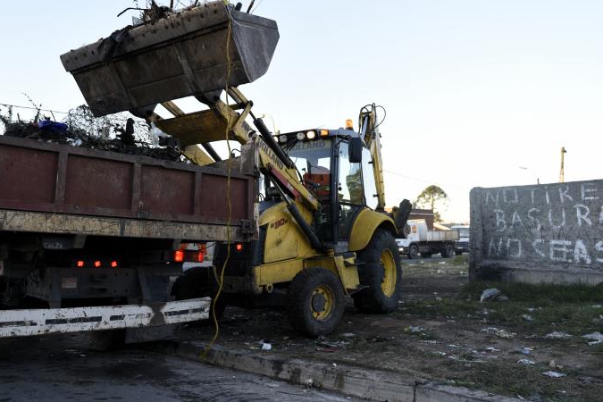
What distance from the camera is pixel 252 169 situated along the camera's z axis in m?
6.07

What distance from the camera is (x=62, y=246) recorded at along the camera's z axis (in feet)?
15.0

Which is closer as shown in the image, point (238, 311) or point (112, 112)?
point (112, 112)

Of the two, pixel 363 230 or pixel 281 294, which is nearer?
pixel 281 294

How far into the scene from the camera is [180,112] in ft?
21.6

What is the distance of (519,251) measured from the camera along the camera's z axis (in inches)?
416

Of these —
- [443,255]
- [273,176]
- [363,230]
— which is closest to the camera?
[273,176]

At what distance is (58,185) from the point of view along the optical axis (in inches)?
176

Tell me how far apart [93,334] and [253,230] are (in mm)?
2653

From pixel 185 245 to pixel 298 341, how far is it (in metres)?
1.99

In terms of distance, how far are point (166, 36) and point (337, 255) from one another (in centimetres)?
369

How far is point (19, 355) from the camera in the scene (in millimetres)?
6407

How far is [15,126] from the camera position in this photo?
5.15 meters

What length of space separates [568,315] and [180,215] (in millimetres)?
5464

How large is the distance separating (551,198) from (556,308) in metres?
2.80

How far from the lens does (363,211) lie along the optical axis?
8575 mm

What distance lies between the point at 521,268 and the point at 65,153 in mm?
8589

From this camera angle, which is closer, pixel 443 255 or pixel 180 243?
pixel 180 243

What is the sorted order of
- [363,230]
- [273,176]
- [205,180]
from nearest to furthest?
[205,180], [273,176], [363,230]

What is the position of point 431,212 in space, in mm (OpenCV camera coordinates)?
(14990, 1292, 65051)

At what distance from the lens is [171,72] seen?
6020 millimetres

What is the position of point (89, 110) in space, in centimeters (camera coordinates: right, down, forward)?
(-255, -109, 656)

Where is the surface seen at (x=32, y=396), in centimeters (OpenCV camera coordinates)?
(-229, 167, 464)
